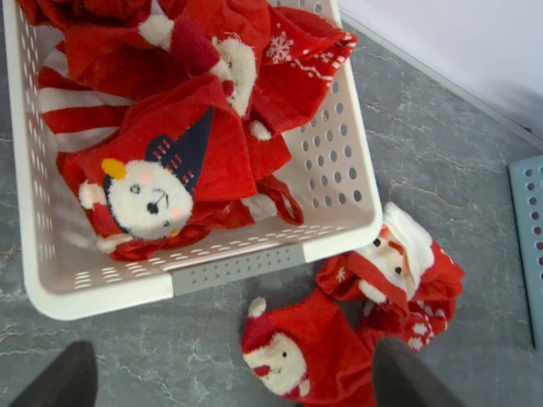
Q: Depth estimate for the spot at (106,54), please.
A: 7.5 inches
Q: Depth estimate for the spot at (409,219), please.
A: 12.7 inches
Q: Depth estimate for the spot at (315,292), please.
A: 12.0 inches
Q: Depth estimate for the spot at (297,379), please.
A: 11.0 inches
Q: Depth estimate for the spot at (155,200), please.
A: 7.8 inches
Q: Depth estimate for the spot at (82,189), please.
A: 7.8 inches
